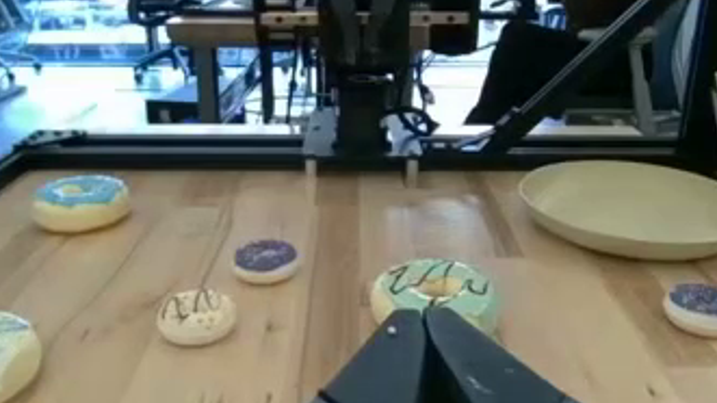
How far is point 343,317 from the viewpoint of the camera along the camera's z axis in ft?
1.535

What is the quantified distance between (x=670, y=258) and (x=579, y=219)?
8.6 cm

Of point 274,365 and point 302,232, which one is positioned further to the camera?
point 302,232

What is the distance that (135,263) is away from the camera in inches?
21.41

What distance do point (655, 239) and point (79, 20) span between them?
4.861 meters

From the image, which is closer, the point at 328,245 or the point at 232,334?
the point at 232,334

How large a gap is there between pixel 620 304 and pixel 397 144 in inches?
13.60

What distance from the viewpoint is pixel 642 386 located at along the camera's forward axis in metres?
0.395

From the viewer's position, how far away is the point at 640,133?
871mm

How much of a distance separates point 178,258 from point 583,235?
1.056 ft

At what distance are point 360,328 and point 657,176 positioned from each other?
385 millimetres

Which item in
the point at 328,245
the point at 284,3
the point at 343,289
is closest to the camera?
the point at 343,289

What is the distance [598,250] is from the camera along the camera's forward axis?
566 mm

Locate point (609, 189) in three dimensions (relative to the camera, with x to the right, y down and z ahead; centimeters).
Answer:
(24.1, -1.1, 67.3)

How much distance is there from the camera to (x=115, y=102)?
451.2 centimetres

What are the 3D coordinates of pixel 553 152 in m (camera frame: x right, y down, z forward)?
(0.214, -0.053, 0.773)

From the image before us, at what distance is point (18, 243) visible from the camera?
580 mm

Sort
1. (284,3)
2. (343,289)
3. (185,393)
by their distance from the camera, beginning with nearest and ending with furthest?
(185,393)
(343,289)
(284,3)

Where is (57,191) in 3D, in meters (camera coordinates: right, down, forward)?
(-0.269, -0.008, 0.627)

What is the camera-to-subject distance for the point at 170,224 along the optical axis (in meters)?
0.620

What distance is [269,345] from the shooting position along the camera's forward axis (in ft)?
1.430

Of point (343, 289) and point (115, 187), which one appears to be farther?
point (115, 187)

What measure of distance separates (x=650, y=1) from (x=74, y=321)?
617 millimetres
